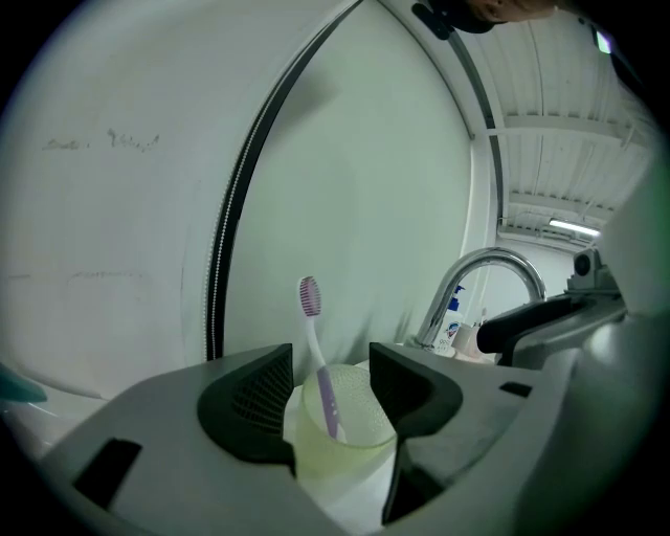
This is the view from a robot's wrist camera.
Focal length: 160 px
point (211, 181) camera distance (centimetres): 16.8
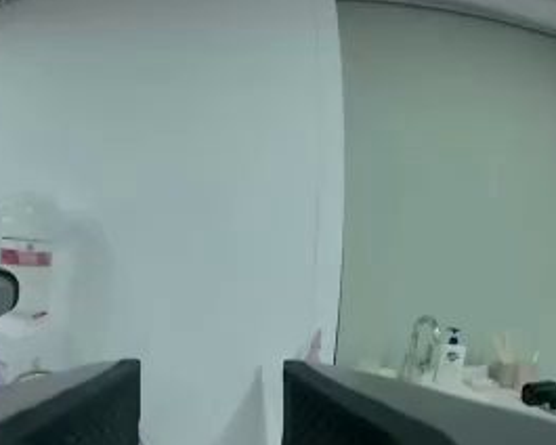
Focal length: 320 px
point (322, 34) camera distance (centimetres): 126.5
